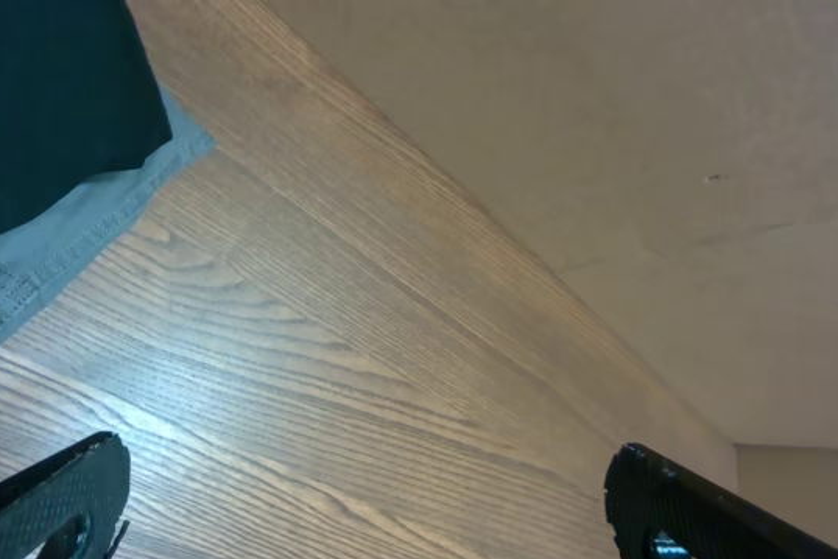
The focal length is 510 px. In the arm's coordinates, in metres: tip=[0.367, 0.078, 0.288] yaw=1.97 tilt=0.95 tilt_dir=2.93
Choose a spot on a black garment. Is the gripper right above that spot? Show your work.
Black garment: at (17, 108)
Going straight down, the gripper lands at: (71, 432)
Error right in the image: about -0.063 m
Error up in the image: about 0.135 m
Image right, in the arm's axes = (cos(yaw), sin(yaw)) = (cos(1.97), sin(1.97)) = (-0.389, 0.921)
Image up, in the arm's axes = (-sin(yaw), cos(yaw)) = (-0.921, -0.389)
Move = error right * image right + error up * image up = -0.063 * (-0.389, 0.921) + 0.135 * (-0.921, -0.389) = (-0.100, -0.111) m
Target = tip + move = (0.367, 0.078) + (-0.100, -0.111) = (0.267, -0.033) m
Distance to move = sqrt((-0.100)^2 + (-0.111)^2) = 0.149 m
Lined up (within 0.02 m)? 0.149 >= 0.02, so no
